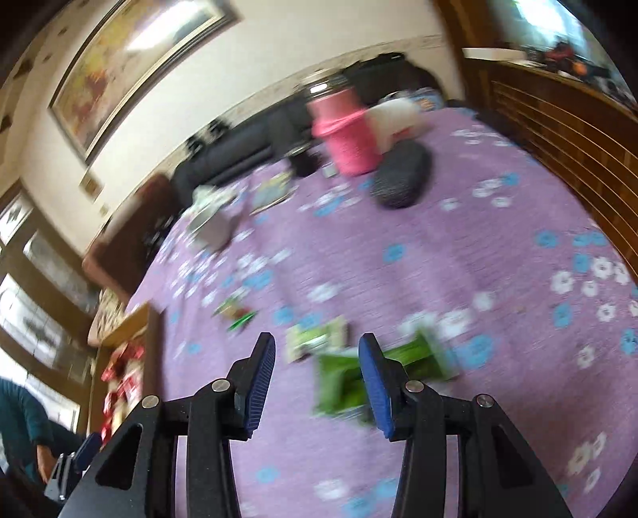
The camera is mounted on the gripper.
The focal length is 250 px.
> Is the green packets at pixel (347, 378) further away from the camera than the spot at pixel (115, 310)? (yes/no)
no
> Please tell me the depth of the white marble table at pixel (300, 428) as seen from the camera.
not in the image
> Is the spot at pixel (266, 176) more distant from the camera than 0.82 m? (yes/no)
no
